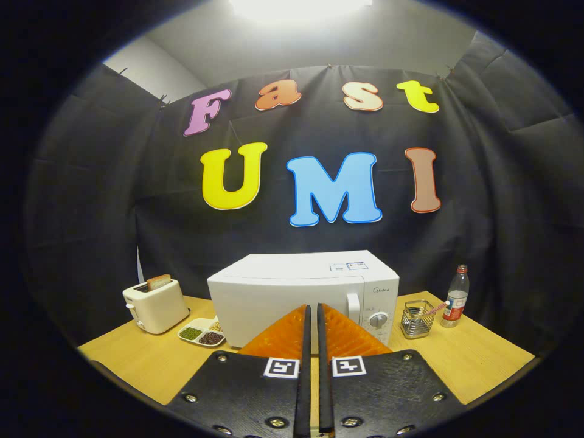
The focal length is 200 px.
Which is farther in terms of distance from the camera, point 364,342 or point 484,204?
point 484,204

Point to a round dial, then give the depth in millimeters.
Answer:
(378, 320), 322 millimeters

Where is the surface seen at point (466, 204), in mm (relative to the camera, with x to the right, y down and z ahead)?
(690, -77, 567)

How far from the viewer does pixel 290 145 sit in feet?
2.477

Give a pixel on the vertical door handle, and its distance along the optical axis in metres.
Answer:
(353, 306), 0.317 metres

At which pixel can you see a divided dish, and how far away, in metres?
(201, 333), 0.464 metres

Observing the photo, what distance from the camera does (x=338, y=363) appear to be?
0.202 feet

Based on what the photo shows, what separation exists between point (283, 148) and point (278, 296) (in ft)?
2.106

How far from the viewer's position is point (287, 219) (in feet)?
2.460

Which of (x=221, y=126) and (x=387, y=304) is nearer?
(x=387, y=304)

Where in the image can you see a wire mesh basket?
[417, 319]

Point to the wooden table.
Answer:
(480,359)

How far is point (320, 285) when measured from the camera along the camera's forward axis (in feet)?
1.125

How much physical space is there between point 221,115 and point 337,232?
2.777 ft

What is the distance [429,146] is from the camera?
629 mm

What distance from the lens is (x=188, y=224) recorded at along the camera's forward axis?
0.808m

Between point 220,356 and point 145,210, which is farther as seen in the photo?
point 145,210

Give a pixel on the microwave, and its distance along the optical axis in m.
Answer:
(286, 286), 0.353 m

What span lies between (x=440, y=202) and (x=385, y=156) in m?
0.302

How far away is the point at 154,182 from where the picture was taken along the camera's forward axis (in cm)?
84.1

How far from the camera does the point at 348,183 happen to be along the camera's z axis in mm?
702

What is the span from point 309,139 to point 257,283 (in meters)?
0.643

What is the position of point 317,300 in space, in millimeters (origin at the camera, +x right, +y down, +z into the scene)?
(44, 176, 345)
